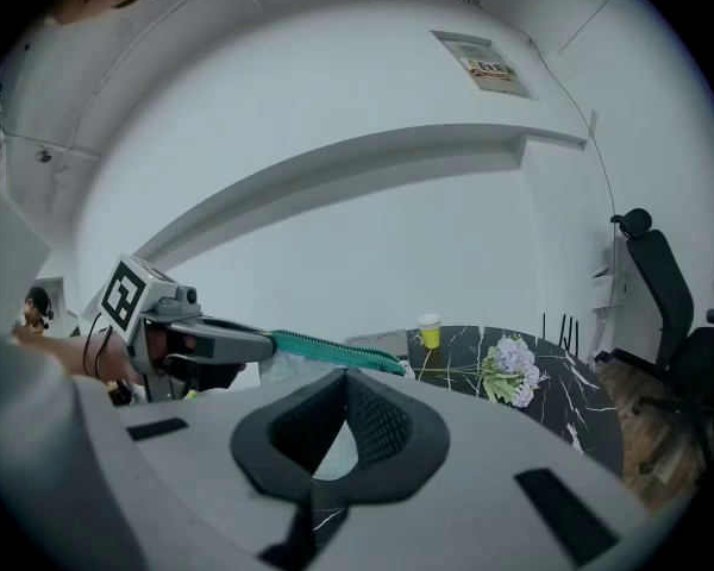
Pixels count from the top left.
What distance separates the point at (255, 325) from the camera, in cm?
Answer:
76.7 centimeters
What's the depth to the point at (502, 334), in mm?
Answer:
494 millimeters
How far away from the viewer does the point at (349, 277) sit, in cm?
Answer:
72.9 centimeters
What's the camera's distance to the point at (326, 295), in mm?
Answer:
739 millimeters
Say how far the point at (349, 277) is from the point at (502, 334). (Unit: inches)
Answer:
23.5 inches
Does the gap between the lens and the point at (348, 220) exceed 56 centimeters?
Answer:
yes
